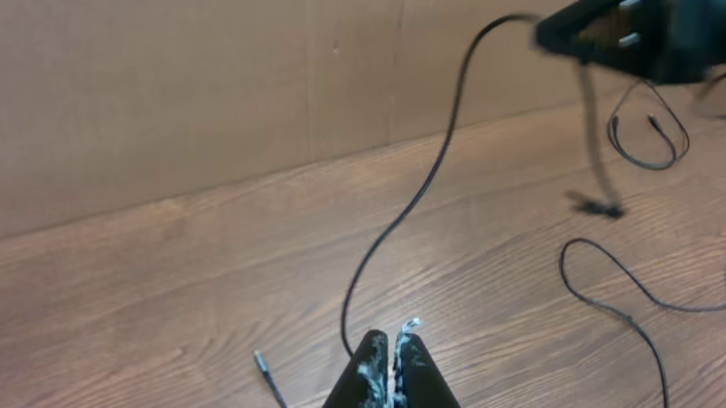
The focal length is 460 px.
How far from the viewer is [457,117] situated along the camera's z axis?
0.86m

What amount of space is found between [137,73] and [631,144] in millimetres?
878

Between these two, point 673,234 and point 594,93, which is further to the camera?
point 594,93

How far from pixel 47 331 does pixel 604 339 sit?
762mm

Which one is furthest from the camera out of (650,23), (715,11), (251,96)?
(251,96)

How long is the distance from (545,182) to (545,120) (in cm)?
17.0

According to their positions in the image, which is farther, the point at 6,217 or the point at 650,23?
the point at 6,217

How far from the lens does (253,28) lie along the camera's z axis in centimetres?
59.0

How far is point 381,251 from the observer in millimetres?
718

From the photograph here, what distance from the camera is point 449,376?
1.989 feet

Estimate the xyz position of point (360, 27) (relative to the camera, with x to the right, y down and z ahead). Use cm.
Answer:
(-0.2, -25.0, 64.1)

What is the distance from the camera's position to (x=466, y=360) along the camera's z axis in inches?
24.38

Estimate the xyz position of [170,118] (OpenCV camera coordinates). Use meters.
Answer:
(-0.265, -0.119, 0.653)

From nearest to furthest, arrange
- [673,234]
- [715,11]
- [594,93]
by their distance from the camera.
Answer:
[715,11], [673,234], [594,93]

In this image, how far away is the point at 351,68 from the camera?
27.24 inches

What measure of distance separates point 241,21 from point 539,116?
0.62m

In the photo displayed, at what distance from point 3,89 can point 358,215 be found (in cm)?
47.9

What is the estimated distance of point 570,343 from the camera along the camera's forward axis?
0.64 m

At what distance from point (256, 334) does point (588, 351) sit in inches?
18.31

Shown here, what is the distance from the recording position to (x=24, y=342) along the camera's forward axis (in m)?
0.62

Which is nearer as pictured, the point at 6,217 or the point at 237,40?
the point at 237,40

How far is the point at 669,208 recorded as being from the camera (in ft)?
2.58

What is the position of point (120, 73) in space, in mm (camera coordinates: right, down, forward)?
(-297, -161, 580)
